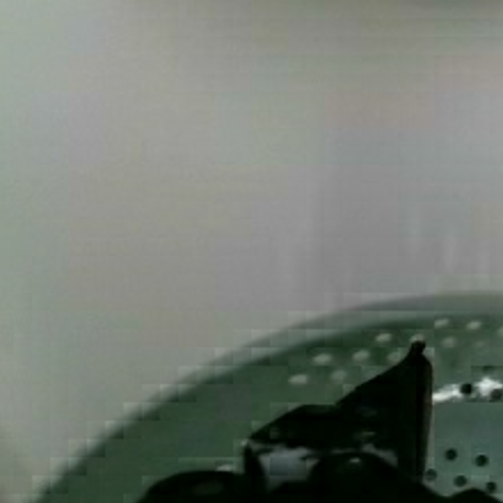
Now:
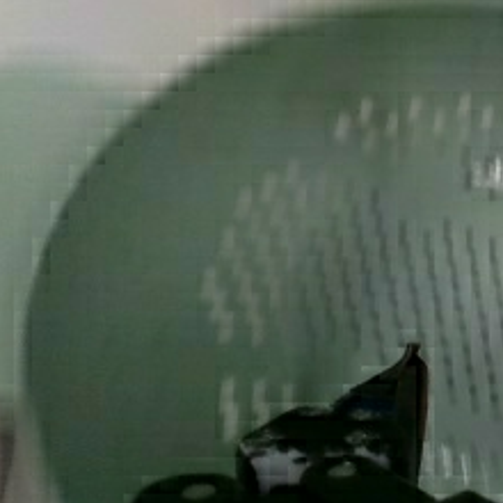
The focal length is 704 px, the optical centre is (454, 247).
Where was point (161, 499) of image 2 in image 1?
on the gripper
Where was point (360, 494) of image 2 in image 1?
on the gripper
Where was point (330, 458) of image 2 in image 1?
on the gripper
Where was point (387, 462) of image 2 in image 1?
on the gripper
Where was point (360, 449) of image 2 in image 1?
on the gripper
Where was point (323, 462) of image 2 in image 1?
on the gripper
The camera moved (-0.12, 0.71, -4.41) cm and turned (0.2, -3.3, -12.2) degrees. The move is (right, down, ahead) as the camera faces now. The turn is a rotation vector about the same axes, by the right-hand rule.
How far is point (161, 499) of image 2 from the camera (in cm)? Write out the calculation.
Match in image 1: it moves with the camera, so can't triangulate
Depth by eye ≈ 9.2 cm
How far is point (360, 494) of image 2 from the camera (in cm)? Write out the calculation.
Match in image 1: it moves with the camera, so can't triangulate
Depth by eye ≈ 9.4 cm
